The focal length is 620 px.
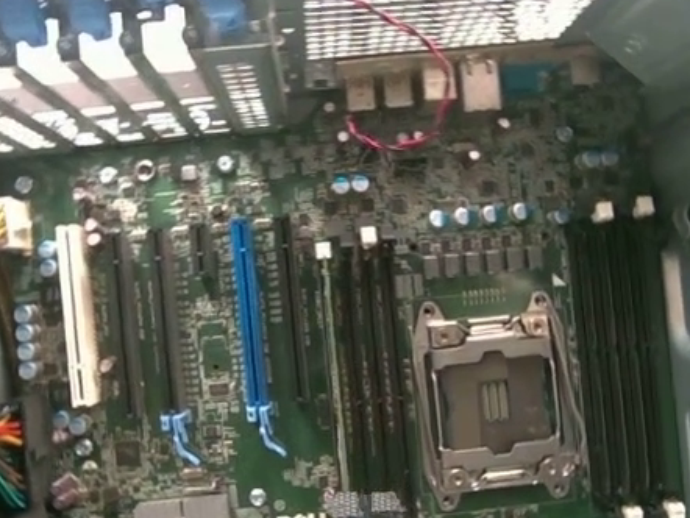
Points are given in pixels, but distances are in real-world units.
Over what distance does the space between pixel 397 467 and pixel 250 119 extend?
0.594 feet

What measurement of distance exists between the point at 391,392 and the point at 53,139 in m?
0.199

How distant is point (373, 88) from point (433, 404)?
0.157 metres

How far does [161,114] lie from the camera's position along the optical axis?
10.46 inches

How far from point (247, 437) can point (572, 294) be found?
0.583 feet

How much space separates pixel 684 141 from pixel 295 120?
18.3cm

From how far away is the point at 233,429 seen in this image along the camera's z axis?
11.81 inches

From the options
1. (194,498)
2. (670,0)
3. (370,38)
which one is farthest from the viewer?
(194,498)

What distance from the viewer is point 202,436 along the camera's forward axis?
299 mm

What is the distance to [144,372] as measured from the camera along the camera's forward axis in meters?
0.300

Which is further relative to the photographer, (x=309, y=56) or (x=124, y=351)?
(x=124, y=351)

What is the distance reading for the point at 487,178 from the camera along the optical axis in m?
0.313

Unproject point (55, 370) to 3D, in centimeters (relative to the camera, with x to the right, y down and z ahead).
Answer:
(-14.3, 5.5, 29.8)

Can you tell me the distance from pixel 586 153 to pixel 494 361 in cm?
11.3

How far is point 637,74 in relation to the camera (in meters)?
0.267

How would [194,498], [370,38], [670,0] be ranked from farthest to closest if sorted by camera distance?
1. [194,498]
2. [370,38]
3. [670,0]

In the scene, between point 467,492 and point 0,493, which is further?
point 467,492

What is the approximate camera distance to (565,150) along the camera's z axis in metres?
0.316

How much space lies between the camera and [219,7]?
19.1 cm

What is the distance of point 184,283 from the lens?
0.997 feet

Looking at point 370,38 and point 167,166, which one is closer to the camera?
point 370,38

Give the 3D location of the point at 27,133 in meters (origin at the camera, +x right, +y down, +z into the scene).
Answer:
(-0.141, -0.056, 0.271)

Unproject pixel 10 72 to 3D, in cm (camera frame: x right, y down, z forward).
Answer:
(-11.3, -6.3, 20.6)
